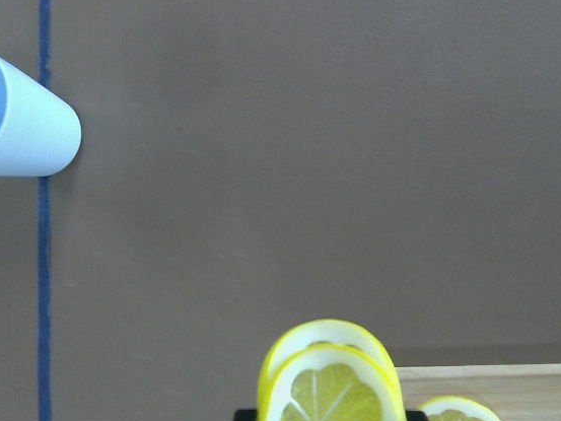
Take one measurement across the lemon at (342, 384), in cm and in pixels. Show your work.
Physical size ≈ 3.5 cm
Opposite edges: (269, 384), (393, 384)
Size in pixels = 393 − 269 = 124 px
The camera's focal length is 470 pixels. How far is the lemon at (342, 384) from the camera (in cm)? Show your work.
Depth = focal length × physical size ÷ size in pixels = 470 × 3.5 ÷ 124 = 13.3 cm
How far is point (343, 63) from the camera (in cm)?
31.2
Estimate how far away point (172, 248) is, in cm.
31.8
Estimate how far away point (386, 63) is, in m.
0.31
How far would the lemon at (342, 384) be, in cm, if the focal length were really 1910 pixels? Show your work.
Depth = focal length × physical size ÷ size in pixels = 1910 × 3.5 ÷ 124 = 53.9 cm
